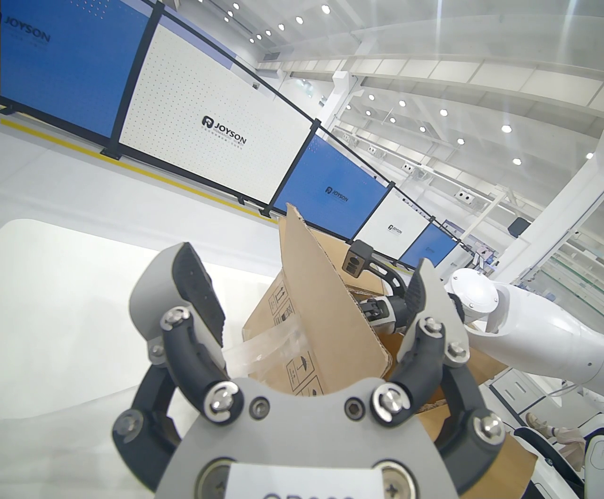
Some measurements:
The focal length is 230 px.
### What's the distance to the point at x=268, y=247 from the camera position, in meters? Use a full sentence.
The point at x=268, y=247 lies at roughly 2.09 meters from the camera.

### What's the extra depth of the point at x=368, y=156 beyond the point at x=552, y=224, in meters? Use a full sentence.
The difference in camera distance, the point at x=368, y=156 minus the point at x=552, y=224, is 4.02 meters.

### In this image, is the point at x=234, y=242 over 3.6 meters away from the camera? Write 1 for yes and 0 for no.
0

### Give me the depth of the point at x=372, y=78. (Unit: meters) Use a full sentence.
The point at x=372, y=78 is at a depth of 8.70 meters.

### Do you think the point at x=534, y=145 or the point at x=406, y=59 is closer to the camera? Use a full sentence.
Of the point at x=534, y=145 and the point at x=406, y=59, the shallower in depth is the point at x=534, y=145.

